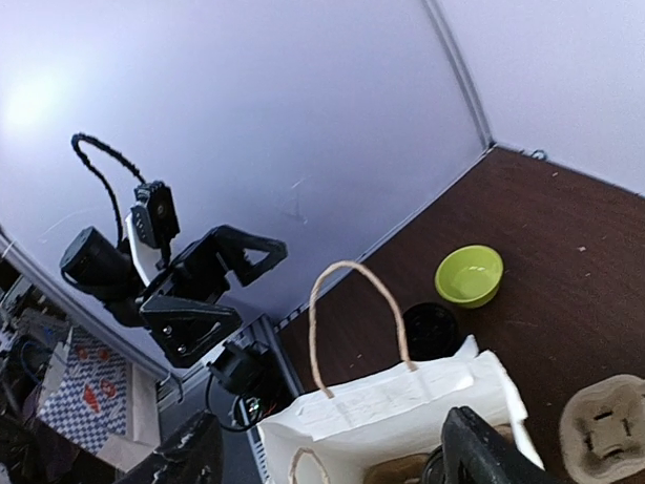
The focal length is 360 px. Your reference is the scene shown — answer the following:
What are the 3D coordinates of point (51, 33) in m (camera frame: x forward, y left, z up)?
(0.424, 0.477, 0.366)

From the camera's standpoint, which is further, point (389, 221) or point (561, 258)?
point (389, 221)

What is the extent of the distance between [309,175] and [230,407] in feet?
1.674

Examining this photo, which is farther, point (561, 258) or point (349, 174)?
point (349, 174)

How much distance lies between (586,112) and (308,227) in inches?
24.45

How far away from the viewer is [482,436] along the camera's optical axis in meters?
0.072

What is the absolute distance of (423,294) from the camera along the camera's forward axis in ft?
2.056

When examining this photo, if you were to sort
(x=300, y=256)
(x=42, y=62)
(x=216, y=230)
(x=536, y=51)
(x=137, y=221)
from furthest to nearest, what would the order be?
(x=300, y=256)
(x=536, y=51)
(x=42, y=62)
(x=216, y=230)
(x=137, y=221)

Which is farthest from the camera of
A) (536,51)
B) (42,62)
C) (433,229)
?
(433,229)

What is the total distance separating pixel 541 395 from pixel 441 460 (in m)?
0.206

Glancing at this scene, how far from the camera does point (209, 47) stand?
55.1 cm

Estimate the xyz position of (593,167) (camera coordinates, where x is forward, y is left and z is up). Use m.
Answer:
(0.571, -0.552, 0.152)

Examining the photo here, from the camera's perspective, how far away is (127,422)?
2.147 feet

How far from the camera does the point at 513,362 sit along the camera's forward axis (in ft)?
1.460

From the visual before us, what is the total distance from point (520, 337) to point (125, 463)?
883 millimetres

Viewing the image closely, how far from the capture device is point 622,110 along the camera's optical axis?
42.4cm

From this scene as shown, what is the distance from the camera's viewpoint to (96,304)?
0.656 metres

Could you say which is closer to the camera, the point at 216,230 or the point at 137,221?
the point at 137,221

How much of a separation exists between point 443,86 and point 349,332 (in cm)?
59.4

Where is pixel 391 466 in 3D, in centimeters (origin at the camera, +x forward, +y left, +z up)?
(39.3, -8.8, -29.1)

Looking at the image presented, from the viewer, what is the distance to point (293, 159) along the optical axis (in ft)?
2.292

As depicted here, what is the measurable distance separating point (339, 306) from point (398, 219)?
27.0 centimetres

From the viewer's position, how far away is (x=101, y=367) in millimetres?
706
